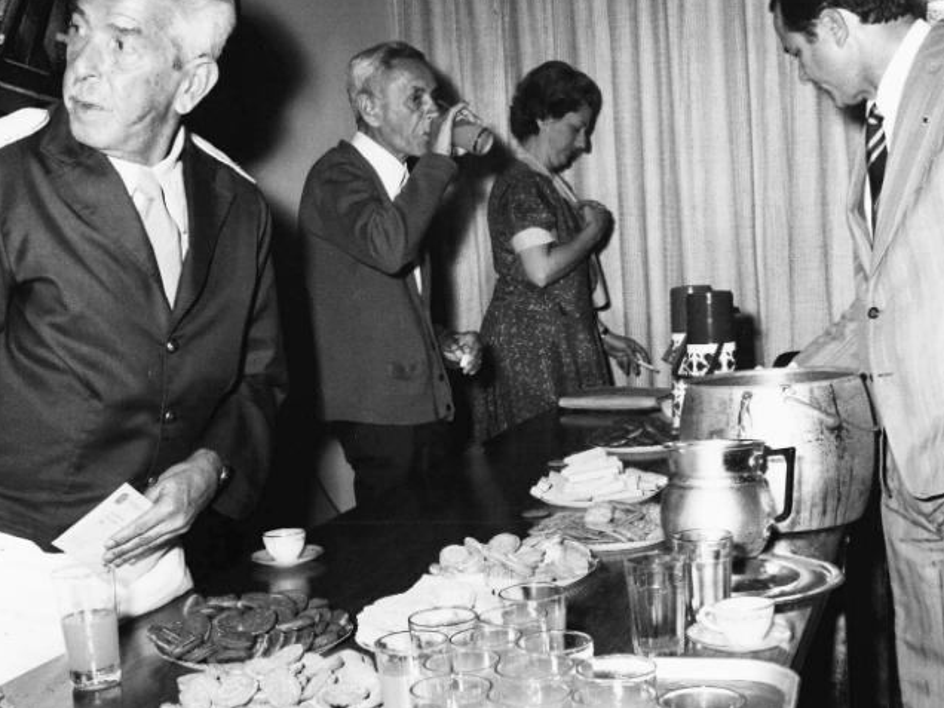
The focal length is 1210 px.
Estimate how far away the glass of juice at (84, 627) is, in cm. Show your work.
Endpoints: (81, 565), (98, 691)
True size ≈ 15.7 cm
Size in pixels = √((98 − 81)² + (691 − 565)²) = 127 px
Distance from the camera = focal length × true size ÷ size in pixels = 1210 × 15.7 ÷ 127 = 149.6 cm
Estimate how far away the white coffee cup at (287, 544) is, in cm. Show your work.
Endpoints: (263, 544), (306, 544)
True size ≈ 7.3 cm
Size in pixels = 306 − 263 = 43 px
Distance from the camera = focal length × true size ÷ size in pixels = 1210 × 7.3 ÷ 43 = 205.4 cm
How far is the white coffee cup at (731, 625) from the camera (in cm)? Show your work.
Endpoints: (697, 622), (773, 622)
True size ≈ 9.4 cm
Size in pixels = 773 − 697 = 76 px
Distance from the camera = focal length × true size ÷ size in pixels = 1210 × 9.4 ÷ 76 = 149.7 cm
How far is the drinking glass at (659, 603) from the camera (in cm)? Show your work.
Endpoints: (653, 551), (661, 655)
True size ≈ 13.0 cm
Size in pixels = √((661 − 653)² + (655 − 551)²) = 104 px
Distance from the camera = focal length × true size ÷ size in pixels = 1210 × 13.0 ÷ 104 = 151.2 cm
